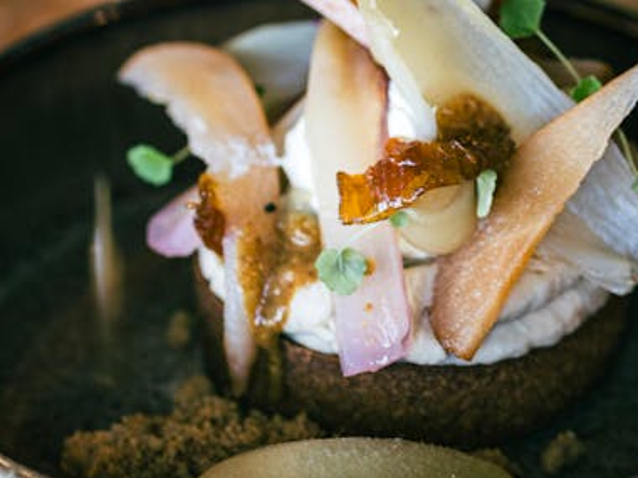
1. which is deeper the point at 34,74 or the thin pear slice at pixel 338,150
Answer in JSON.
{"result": "point at 34,74"}
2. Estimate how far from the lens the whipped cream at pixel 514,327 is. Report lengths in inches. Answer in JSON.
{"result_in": 19}
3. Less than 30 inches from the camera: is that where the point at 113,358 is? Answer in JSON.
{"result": true}
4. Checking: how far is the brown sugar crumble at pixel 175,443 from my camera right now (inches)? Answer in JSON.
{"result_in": 18}
